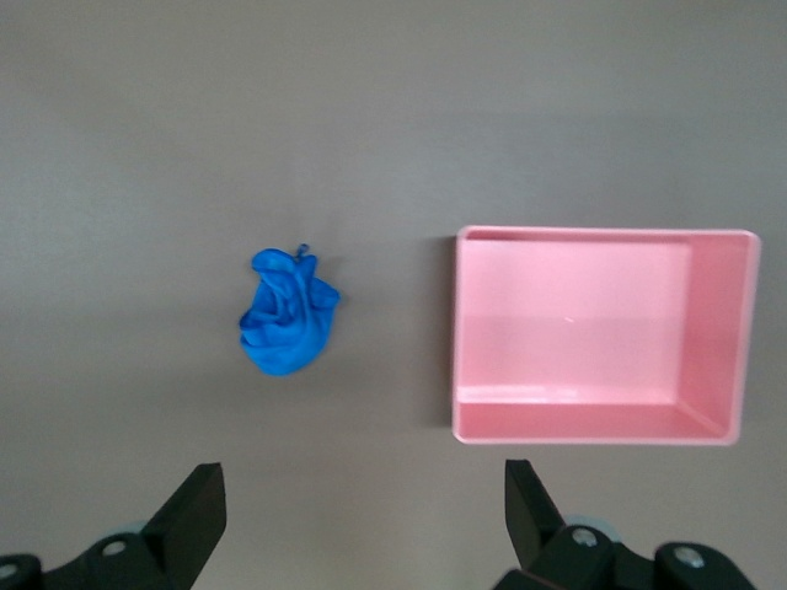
Is 40 in more than the distance from the fingertips to the crumpled blue cloth wad? Return JSON.
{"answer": true}

